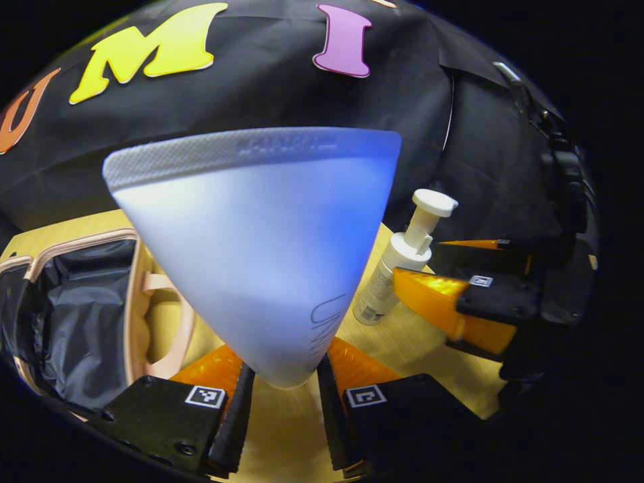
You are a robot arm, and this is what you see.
Tell me the distance from the viewpoint to the point at (316, 125). Answer: Roughly 427 millimetres.
Give me the depth of the table at pixel (399, 342). Answer: Roughly 236 millimetres from the viewpoint.
Is the point at (194, 115) nearer the camera than the point at (113, 277), or is it the reverse? Answer: That would be the point at (113, 277).
Taking 300 millimetres as the threshold, is the point at (129, 303) beyond it from the camera? Answer: No
Not the pixel distance, the real one: how far is the table at pixel (399, 342) from the point at (129, 303)? Answer: Looks like 307 millimetres.
What's the distance from my viewpoint to the point at (357, 369)? Answer: Estimated at 92 millimetres.
